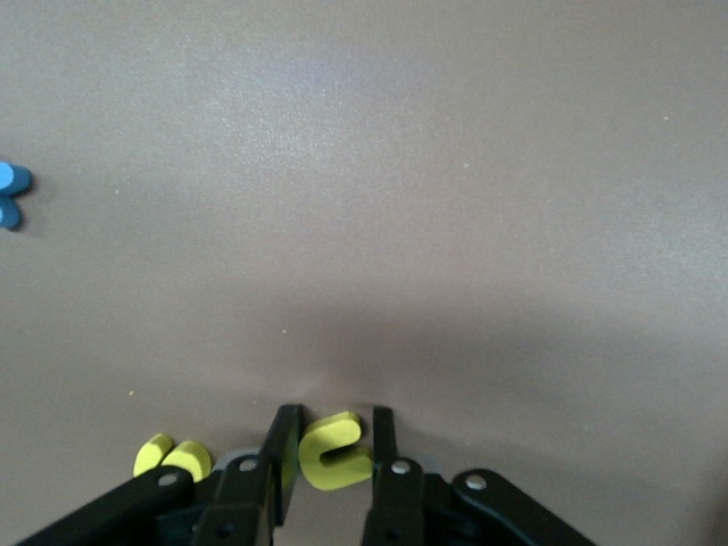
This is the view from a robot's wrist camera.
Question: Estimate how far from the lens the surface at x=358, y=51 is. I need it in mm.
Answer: 147

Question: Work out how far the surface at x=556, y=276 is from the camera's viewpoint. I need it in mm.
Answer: 152

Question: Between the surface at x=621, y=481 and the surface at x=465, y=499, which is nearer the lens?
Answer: surface at x=465, y=499

